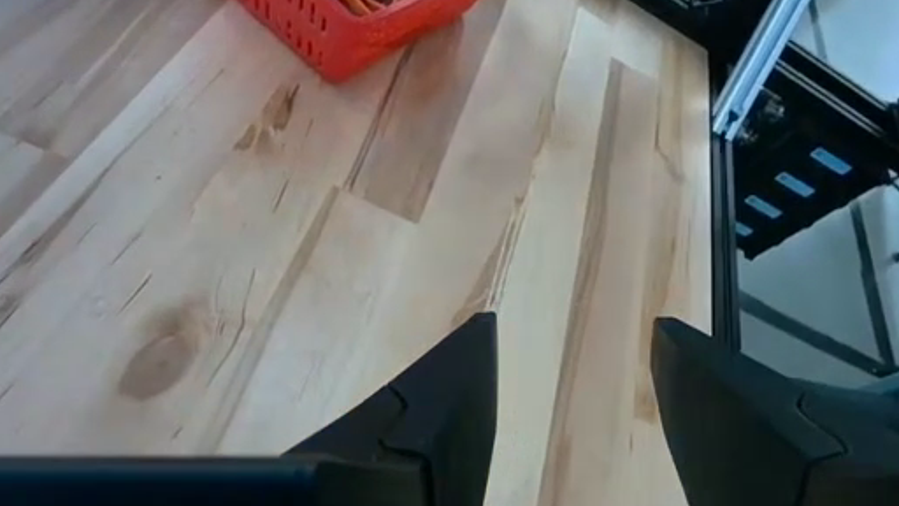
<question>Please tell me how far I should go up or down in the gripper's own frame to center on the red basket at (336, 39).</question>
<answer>Up: 5.7 centimetres</answer>
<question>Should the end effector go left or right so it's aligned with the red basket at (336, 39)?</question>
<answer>Left</answer>
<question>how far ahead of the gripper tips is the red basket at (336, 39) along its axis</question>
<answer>~18.6 centimetres</answer>
